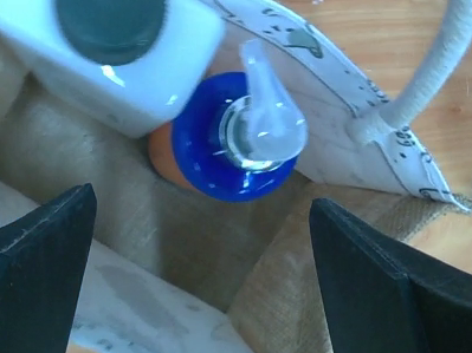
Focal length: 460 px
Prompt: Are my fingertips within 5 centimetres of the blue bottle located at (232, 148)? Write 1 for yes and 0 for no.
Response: 1

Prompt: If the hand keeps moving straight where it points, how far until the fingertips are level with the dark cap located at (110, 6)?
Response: 39 millimetres

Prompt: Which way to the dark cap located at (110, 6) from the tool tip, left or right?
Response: left

